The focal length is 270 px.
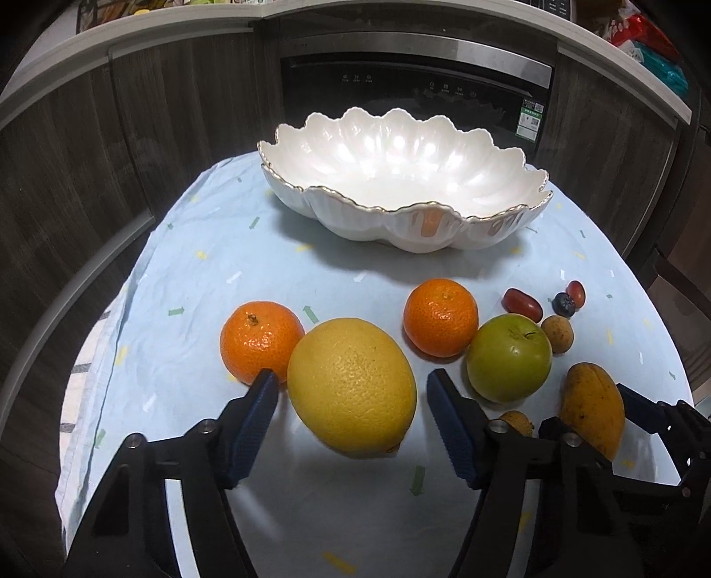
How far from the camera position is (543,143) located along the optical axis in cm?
37.1

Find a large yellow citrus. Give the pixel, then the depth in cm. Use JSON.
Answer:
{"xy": [350, 387], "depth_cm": 9.5}

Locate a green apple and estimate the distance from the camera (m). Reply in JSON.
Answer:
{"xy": [509, 355], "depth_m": 0.111}

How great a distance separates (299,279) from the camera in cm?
19.4

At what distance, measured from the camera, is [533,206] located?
0.179m

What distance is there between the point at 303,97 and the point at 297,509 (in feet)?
2.372

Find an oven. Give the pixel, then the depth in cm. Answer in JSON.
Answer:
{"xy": [418, 84], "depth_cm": 40.3}

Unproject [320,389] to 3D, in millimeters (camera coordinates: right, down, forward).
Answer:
(-12, 32, 97)

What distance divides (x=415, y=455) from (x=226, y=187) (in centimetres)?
33.2

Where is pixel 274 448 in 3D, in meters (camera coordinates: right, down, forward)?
(-0.039, 0.073, 0.118)

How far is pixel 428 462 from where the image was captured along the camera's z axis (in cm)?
11.4

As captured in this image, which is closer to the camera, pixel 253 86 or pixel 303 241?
pixel 303 241

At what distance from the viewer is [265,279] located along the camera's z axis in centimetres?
19.3

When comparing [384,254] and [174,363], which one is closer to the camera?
[174,363]

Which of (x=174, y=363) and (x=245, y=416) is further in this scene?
(x=174, y=363)

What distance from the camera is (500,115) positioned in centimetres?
37.8

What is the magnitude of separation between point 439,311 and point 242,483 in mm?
134

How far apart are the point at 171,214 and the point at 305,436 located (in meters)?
0.271

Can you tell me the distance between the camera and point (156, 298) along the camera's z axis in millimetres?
176

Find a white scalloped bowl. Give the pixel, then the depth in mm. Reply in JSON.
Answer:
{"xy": [400, 178], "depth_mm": 298}

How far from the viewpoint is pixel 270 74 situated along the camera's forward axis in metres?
0.473
